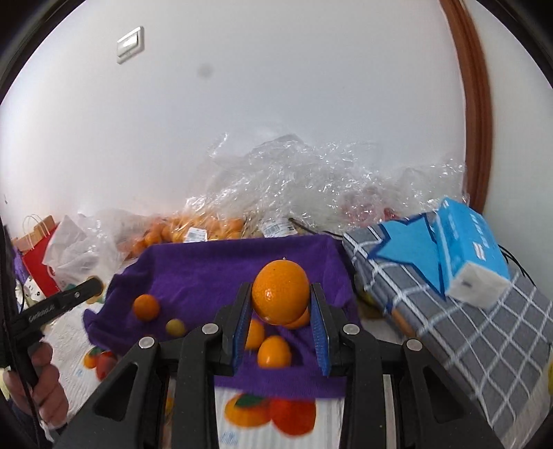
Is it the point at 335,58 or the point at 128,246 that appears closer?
the point at 335,58

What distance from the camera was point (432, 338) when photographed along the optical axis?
0.434 feet

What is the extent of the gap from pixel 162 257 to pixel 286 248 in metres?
0.225

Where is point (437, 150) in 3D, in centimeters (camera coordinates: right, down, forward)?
(36.1, -19.6, 36.3)

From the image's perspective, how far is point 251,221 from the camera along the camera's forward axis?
0.377 m

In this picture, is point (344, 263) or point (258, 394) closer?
point (258, 394)

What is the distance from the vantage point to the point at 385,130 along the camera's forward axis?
36.3cm

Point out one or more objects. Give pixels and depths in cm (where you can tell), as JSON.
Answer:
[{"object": "small yellow-green fruit", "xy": [175, 326], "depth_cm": 21.0}, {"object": "blue tissue pack", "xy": [466, 249]}]

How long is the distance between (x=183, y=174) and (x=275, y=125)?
23.3cm

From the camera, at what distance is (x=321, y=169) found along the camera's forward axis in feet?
1.263

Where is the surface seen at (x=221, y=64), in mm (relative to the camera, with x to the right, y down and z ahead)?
(-121, -345, 316)

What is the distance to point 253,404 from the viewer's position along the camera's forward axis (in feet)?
0.490

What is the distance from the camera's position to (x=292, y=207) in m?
0.374

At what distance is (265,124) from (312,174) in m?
0.138

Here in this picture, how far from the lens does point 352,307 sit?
19.2cm

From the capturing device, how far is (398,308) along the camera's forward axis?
177mm

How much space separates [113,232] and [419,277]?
1.617ft

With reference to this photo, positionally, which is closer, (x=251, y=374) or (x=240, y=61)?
(x=251, y=374)
